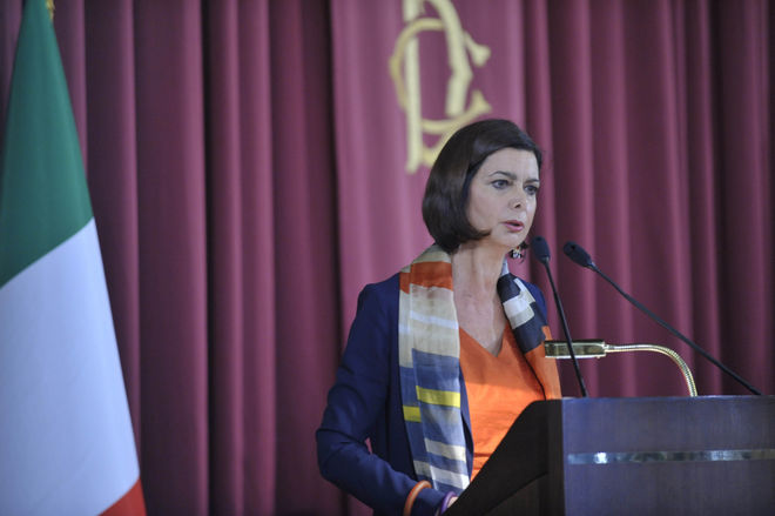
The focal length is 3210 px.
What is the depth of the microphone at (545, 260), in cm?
499.0
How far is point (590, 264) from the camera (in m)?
4.96
